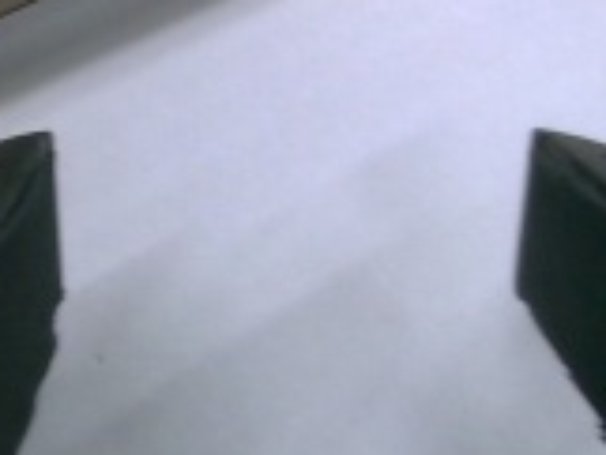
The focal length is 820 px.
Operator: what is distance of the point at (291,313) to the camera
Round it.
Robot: 12 cm
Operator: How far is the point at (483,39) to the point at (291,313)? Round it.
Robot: 7 cm
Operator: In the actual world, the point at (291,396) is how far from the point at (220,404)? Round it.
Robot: 1 cm
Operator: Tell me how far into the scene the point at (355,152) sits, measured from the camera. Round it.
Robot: 14 cm
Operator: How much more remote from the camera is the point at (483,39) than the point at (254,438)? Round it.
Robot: 4 cm
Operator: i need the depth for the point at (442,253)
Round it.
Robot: 13 cm
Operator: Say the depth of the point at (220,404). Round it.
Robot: 12 cm
